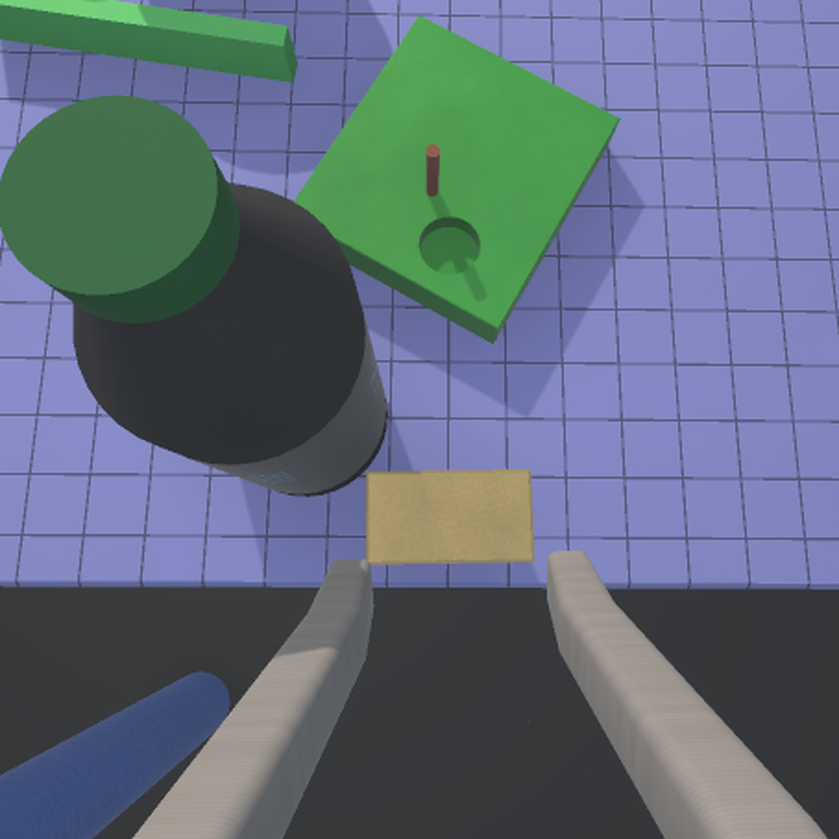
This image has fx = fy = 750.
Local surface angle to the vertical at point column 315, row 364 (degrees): 25°
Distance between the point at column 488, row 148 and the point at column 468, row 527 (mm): 154 mm
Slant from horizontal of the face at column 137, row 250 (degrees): 0°
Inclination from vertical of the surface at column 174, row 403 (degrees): 25°
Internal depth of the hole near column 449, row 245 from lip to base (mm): 9 mm
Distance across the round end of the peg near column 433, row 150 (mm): 5 mm
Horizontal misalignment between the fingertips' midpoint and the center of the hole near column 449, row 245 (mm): 115 mm
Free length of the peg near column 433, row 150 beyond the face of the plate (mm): 29 mm
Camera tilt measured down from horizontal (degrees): 80°
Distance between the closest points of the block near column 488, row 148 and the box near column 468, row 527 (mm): 56 mm
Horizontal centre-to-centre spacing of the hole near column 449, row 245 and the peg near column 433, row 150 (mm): 23 mm
